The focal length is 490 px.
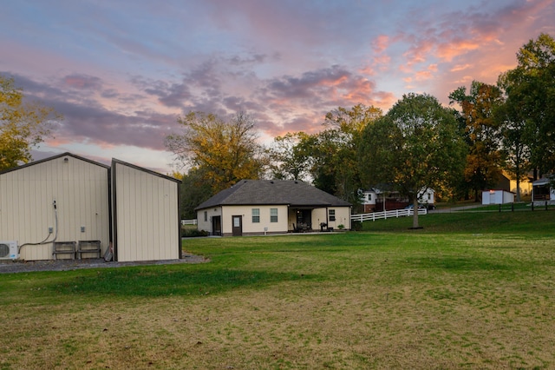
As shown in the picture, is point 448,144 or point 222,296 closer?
point 222,296

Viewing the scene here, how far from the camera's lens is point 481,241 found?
25688 millimetres

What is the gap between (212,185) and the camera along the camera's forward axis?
60281mm

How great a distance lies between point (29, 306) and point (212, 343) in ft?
16.4

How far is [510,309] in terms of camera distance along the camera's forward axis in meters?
8.34

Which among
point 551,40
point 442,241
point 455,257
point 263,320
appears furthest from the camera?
point 551,40

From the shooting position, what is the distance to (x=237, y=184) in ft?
161

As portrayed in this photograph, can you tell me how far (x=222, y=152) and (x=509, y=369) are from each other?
181 ft

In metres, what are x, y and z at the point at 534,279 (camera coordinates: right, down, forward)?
(6.12, 2.24, 11.64)

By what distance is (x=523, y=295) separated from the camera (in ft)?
31.4

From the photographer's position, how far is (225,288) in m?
11.5

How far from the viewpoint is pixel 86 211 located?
21.2 meters

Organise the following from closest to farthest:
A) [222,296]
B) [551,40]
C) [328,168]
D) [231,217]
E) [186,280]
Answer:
[222,296]
[186,280]
[551,40]
[231,217]
[328,168]

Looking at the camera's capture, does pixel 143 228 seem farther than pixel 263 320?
Yes

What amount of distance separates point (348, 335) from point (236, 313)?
7.91 ft

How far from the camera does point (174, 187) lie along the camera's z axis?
2055 cm

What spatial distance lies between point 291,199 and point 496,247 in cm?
2768

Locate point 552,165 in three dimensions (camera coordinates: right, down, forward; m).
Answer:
(20.99, -1.49, 37.28)

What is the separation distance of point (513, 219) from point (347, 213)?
15.3 m

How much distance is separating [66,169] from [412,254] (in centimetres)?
1487

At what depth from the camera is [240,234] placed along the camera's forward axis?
4431 cm

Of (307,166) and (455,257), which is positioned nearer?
(455,257)

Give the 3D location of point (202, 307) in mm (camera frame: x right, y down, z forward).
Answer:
(-1423, 2312, 9281)
